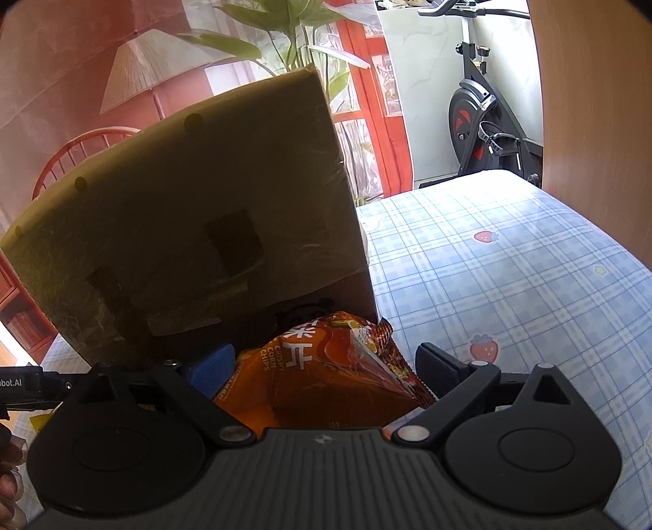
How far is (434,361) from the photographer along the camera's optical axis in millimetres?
111

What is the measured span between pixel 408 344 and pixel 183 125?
0.735 ft

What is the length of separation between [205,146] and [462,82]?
1325 millimetres

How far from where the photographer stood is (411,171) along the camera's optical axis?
0.691 m

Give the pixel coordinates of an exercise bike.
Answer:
(484,122)

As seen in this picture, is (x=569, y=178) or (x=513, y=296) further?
(x=569, y=178)

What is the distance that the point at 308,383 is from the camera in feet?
0.367

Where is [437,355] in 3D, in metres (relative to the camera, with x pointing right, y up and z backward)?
(0.045, -0.033, -0.111)

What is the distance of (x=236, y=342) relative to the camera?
0.222 metres

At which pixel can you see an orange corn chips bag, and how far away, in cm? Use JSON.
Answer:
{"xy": [326, 367], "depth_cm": 11.2}

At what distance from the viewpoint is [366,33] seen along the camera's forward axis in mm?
492

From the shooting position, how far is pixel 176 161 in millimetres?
143

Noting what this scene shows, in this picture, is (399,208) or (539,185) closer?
(399,208)

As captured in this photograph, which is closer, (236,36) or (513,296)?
(513,296)

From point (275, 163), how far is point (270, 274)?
0.072 meters

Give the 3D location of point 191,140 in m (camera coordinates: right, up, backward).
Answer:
(-0.068, 0.068, -0.138)

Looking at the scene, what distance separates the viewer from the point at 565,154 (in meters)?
0.322

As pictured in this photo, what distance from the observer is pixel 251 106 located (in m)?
0.134

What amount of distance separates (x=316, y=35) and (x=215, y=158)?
517mm
